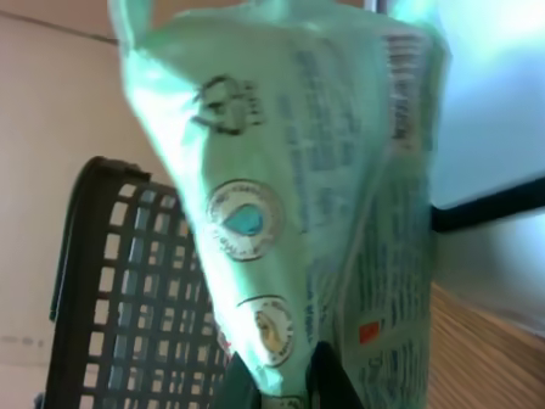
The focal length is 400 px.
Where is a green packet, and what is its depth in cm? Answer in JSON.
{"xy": [281, 89], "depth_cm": 6.4}
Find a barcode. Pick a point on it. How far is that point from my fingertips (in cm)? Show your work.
Where the fingertips would meet: at (297, 362), depth ≈ 9.5 cm
Barcode: at (405, 44), depth ≈ 7.8 cm
Forward = object depth - fingertip depth = 7.8 - 9.5 = -1.7 cm
Right of the fingertips ≈ 2.2 cm
Down from the fingertips ≈ -6.9 cm
Distance = √(forward² + right² + down²) = √((-1.7)² + 2.2² + (-6.9)²) = 7.4 cm
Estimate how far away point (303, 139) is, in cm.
6.6
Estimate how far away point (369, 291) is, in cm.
9.2
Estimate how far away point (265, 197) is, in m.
0.064
